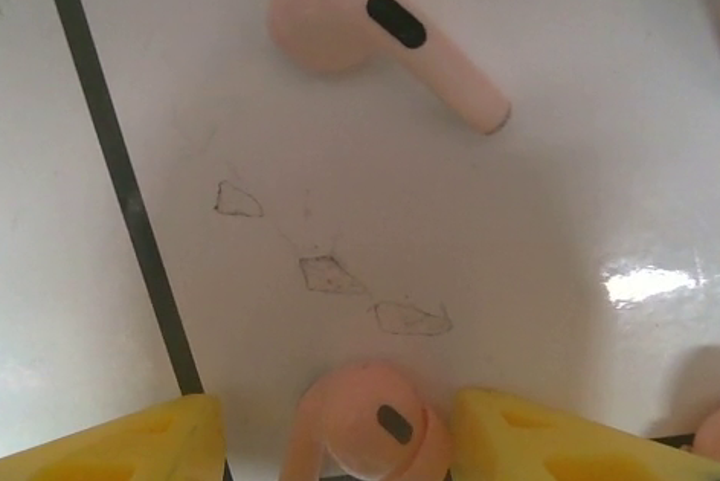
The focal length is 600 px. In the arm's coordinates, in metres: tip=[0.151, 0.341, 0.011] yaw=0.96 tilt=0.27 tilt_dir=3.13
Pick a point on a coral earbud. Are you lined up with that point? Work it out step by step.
Coral earbud: at (363, 414)
Where the gripper would land: (337, 422)
Offset right in the image ≈ 0.005 m
Offset up in the image ≈ 0.006 m
Image right, in the arm's axes = (cos(yaw), sin(yaw)) = (cos(0.96), sin(0.96)) = (0.574, 0.819)
Image up, in the arm's axes = (-sin(yaw), cos(yaw)) = (-0.819, 0.574)
Move = offset right * image right + offset up * image up = 0.005 * (0.574, 0.819) + 0.006 * (-0.819, 0.574) = (-0.002, 0.008) m
New position = tip + move = (0.151, 0.341) + (-0.002, 0.008) = (0.149, 0.349) m
Length of the move = sqrt((-0.002)^2 + 0.008^2) = 0.008 m
Lined up (within 0.02 m)? 0.008 < 0.02, so yes
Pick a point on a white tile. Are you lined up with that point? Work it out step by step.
White tile: at (610, 248)
Where the gripper would land: (337, 422)
Offset right in the image ≈ 0.037 m
Offset up in the image ≈ 0.029 m
Image right, in the arm's axes = (cos(yaw), sin(yaw)) = (cos(0.96), sin(0.96)) = (0.574, 0.819)
Image up, in the arm's axes = (-sin(yaw), cos(yaw)) = (-0.819, 0.574)
Move = offset right * image right + offset up * image up = 0.037 * (0.574, 0.819) + 0.029 * (-0.819, 0.574) = (-0.003, 0.047) m
New position = tip + move = (0.151, 0.341) + (-0.003, 0.047) = (0.148, 0.388) m
Length of the move = sqrt((-0.003)^2 + 0.047^2) = 0.047 m
Lined up (within 0.02 m)? 0.047 >= 0.02, so no
